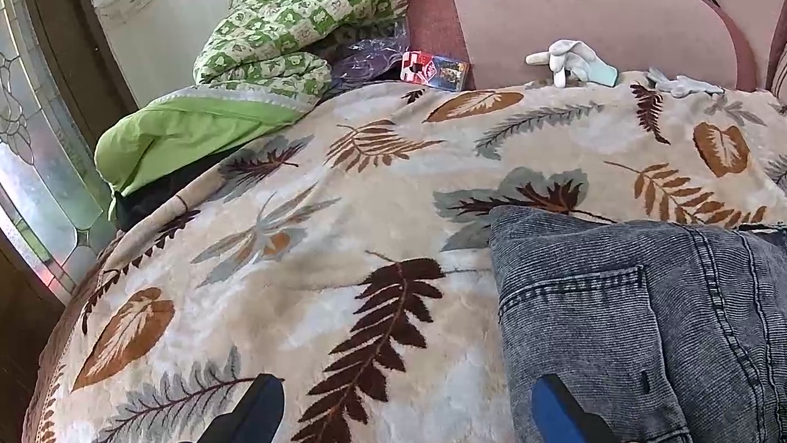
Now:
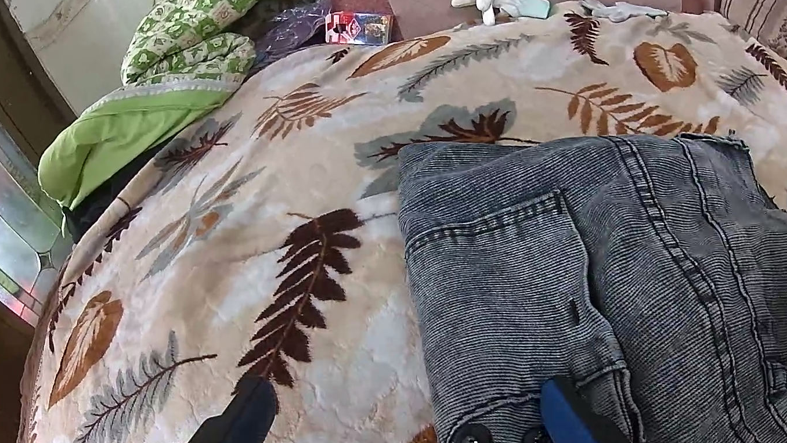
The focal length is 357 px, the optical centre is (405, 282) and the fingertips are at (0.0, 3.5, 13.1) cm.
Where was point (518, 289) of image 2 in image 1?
[600, 354]
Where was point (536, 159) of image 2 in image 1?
[623, 234]
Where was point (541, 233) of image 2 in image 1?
[622, 304]
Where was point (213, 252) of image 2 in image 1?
[286, 275]
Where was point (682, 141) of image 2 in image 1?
[741, 234]
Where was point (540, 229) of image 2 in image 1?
[622, 300]
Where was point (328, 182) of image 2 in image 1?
[407, 226]
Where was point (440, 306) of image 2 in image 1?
[533, 366]
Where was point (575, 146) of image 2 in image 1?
[657, 230]
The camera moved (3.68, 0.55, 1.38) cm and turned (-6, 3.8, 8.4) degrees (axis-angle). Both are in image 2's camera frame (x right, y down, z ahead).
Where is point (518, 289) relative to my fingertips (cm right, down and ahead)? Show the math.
Match in image 1: (600, 354)
Lens distortion: too large to triangulate
Estimated depth ~ 13.7 cm
Right of the camera ~ 4.5 cm
Down from the camera ~ 0.3 cm
Offset = (right, down, depth) - fingertips = (4.5, 0.3, 13.7) - (0.0, 3.5, 13.1) = (4.5, -3.2, 0.6) cm
Between the fingers? no
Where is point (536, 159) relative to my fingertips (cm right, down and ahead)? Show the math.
Match in image 1: (623, 234)
Lens distortion: too large to triangulate
Estimated depth ~ 15.6 cm
Right of the camera ~ 6.3 cm
Down from the camera ~ -5.9 cm
Offset = (right, down, depth) - fingertips = (6.3, -5.9, 15.6) - (0.0, 3.5, 13.1) = (6.3, -9.4, 2.5) cm
Between the fingers? no
